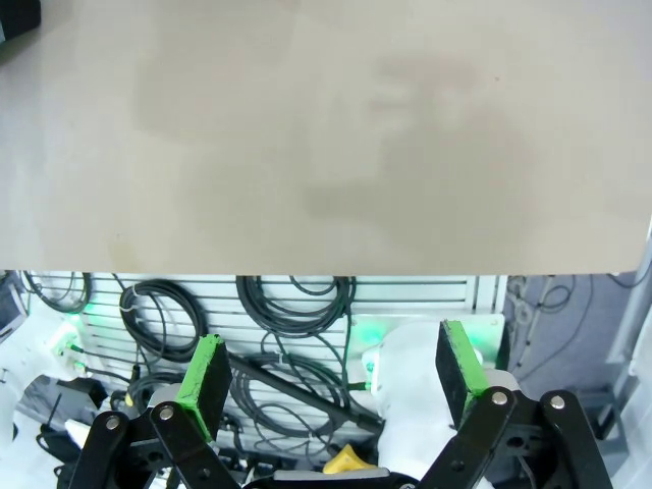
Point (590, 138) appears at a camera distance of 257 millimeters.
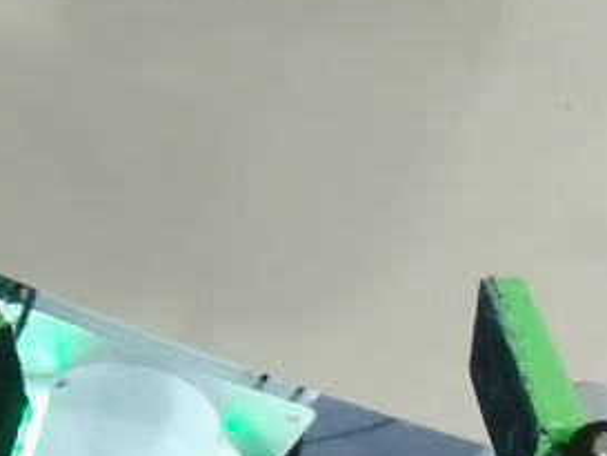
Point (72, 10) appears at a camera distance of 276 millimeters.
